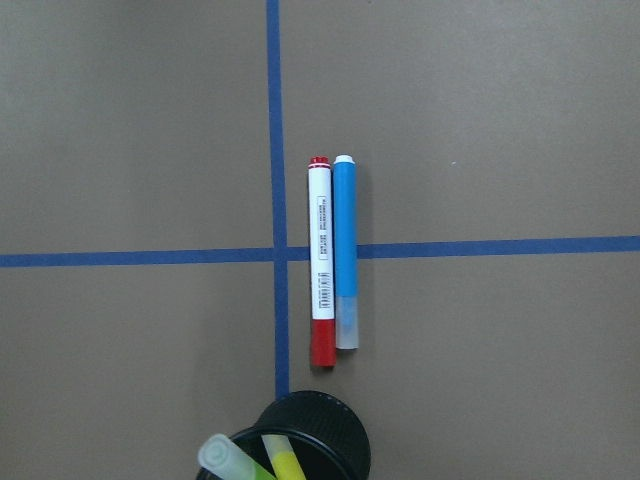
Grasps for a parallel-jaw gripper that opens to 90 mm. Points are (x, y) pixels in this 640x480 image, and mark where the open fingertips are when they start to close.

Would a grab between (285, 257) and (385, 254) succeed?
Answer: Yes

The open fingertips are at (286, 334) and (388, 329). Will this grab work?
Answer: No

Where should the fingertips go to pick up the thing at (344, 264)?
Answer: [[297, 259], [372, 258]]

